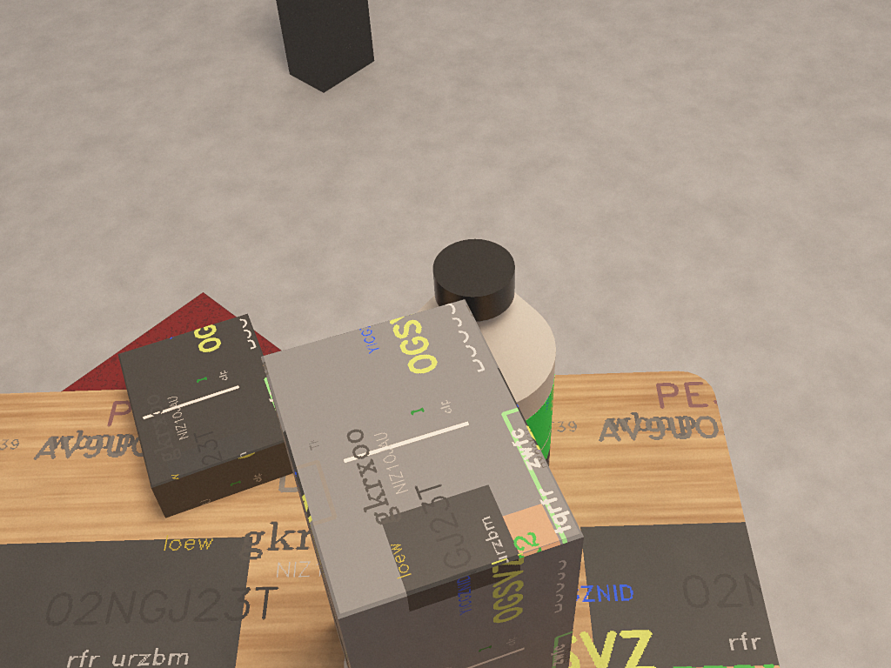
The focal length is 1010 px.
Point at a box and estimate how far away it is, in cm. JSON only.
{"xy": [427, 497], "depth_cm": 26.6}
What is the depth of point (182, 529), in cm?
47.0
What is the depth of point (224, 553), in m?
0.460
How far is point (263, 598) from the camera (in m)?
0.444
